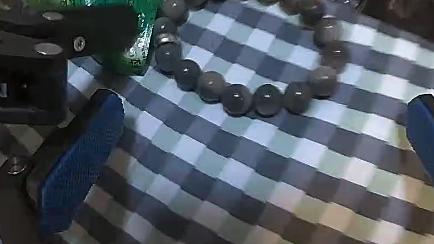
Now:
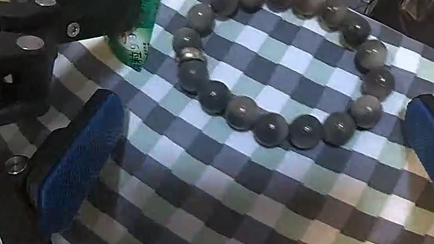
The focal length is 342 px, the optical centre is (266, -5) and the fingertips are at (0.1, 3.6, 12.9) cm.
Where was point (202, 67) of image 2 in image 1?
[176, 50]
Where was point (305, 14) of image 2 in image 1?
[268, 1]
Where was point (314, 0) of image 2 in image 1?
out of view
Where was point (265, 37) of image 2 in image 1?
[232, 22]
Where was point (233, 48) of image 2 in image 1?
[205, 33]
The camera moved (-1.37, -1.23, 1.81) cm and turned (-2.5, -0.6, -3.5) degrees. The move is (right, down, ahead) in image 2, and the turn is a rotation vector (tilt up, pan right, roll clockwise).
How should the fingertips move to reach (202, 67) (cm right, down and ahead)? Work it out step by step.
Match in image 1: (176, 50)
Lens distortion: small
Corrected for the turn = (176, 50) rotated by (2.5, 0.6, 3.5) degrees = (178, 29)
Parallax in y = 29 − 67 = -38 px
Pixels from centre = 29 − (-5) = 34 px
Depth = (focal length × move down − pixels from centre × move ahead) / parallax = (342 × (-1.23) − 34 × 1.81) / (-38) = (-420.66 − 61.54) / (-38) = -482.2 / (-38) = 12.7 cm
Right of the camera = (x − centre x) × depth / focal length = (202 − 266) × 12.7 / 342 = -2.4 cm
Down from the camera = (y − centre y) × depth / focal length = (67 − (-5)) × 12.7 / 342 = 2.7 cm
Offset = (right, down, depth) − fingertips = (-2.4, 2.7, 12.7) − (0.1, 3.6, 12.9) = (-2.5, -0.9, -0.2) cm
Would the fingertips close on that exact spot? maybe
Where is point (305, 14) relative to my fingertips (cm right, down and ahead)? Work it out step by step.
Match in image 1: (268, 1)
Lens distortion: small
Corrected for the turn = (268, 1) rotated by (2.5, 0.6, 3.5) degrees = (272, -14)
Parallax in x = 272 − 305 = -33 px
Pixels from centre = 272 − 266 = 6 px
Depth = (focal length × move right − pixels from centre × move ahead) / parallax = (342 × (-1.37) − 6 × 1.81) / (-33) = (-468.54 − 10.86) / (-33) = -479.4 / (-33) = 14.5 cm
Right of the camera = (x − centre x) × depth / focal length = (305 − 266) × 14.5 / 342 = 1.7 cm
Down from the camera = (y − centre y) × depth / focal length = (14 − (-5)) × 14.5 / 342 = 0.8 cm
Offset = (right, down, depth) − fingertips = (1.7, 0.8, 14.5) − (0.1, 3.6, 12.9) = (1.6, -2.8, 1.6) cm
Would the fingertips close on that exact spot? no
